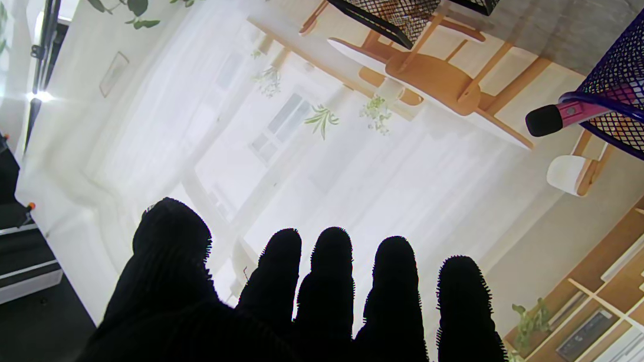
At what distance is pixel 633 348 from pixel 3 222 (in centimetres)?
403.5

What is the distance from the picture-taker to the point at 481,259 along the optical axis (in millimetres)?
436

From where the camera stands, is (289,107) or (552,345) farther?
(289,107)

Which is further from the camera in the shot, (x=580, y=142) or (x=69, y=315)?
(x=69, y=315)

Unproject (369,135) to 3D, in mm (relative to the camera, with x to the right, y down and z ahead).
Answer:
(80, -75, 550)

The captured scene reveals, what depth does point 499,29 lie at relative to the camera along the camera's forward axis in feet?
1.493

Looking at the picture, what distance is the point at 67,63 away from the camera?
102.7 centimetres

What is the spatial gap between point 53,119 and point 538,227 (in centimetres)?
134.1

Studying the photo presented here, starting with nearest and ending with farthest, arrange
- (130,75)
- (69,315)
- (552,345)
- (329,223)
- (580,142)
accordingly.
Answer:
(552,345) < (580,142) < (329,223) < (130,75) < (69,315)

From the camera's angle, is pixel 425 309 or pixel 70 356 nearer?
pixel 425 309

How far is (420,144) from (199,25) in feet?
2.169

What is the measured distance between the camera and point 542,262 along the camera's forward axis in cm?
40.5

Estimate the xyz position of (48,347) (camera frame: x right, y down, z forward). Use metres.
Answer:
(-2.095, 1.273, 2.357)

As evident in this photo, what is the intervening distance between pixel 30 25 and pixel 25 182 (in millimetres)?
550

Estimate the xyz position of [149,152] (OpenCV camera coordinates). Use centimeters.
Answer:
(-46.0, -7.5, 85.9)

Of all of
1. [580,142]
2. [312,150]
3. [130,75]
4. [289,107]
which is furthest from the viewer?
[130,75]

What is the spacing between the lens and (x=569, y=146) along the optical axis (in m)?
0.421

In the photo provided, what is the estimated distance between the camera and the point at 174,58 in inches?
33.82

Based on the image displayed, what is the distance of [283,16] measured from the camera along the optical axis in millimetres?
728

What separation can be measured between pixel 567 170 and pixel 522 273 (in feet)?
0.477

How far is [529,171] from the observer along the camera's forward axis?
17.08 inches

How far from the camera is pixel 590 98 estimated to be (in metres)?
0.179

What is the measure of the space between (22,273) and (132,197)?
2717 mm
